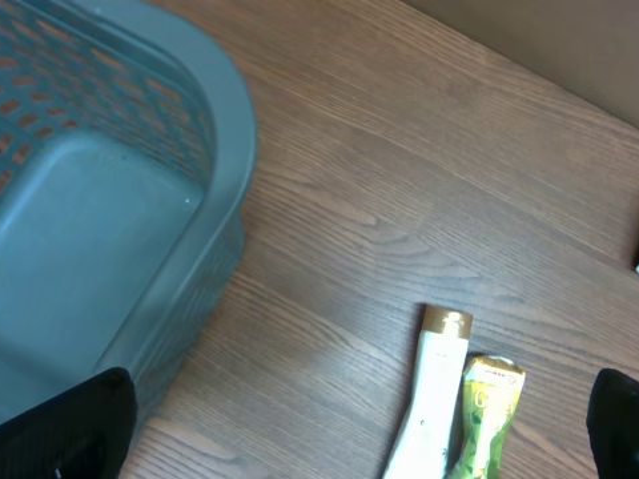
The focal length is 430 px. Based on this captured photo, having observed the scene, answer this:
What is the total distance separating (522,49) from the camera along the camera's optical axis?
0.485 meters

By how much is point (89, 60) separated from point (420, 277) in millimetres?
346

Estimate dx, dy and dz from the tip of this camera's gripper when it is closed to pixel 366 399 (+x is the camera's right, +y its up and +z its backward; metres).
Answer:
(0.043, -0.132, -0.349)

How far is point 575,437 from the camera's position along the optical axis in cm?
43.4

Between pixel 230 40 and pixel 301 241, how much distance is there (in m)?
0.250

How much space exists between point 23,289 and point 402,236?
391mm

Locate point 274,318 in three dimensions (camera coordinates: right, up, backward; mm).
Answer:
(-45, -83, -458)

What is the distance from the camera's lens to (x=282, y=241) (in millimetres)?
470

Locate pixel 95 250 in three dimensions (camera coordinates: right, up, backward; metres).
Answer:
(-0.227, -0.012, -0.459)

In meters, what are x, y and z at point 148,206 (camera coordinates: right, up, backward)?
(-0.176, 0.034, -0.463)

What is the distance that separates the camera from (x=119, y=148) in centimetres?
46.6

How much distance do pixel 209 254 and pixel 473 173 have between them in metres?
0.369

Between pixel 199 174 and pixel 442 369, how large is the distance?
30.0 centimetres

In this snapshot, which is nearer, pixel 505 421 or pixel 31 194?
pixel 505 421

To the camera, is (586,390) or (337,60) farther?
(337,60)

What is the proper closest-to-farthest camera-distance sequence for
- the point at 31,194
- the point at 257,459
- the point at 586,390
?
the point at 586,390 → the point at 257,459 → the point at 31,194

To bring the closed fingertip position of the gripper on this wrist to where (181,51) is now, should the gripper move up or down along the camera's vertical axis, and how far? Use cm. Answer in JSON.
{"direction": "up", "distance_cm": 12.2}

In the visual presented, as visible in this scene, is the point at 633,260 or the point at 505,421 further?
the point at 633,260

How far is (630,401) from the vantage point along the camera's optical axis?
7.3 centimetres

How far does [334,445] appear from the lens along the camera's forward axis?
17.21 inches

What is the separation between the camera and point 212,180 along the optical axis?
197 millimetres

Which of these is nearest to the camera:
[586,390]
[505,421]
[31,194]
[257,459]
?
[586,390]

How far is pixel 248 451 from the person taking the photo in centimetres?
43.8

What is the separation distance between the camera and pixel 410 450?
0.412 m

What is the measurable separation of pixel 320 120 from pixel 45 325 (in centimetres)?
35.3

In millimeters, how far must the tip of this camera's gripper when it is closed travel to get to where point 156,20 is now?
198

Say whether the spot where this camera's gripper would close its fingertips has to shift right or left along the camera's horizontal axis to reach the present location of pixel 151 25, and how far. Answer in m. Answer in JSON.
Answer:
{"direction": "left", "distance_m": 0.086}
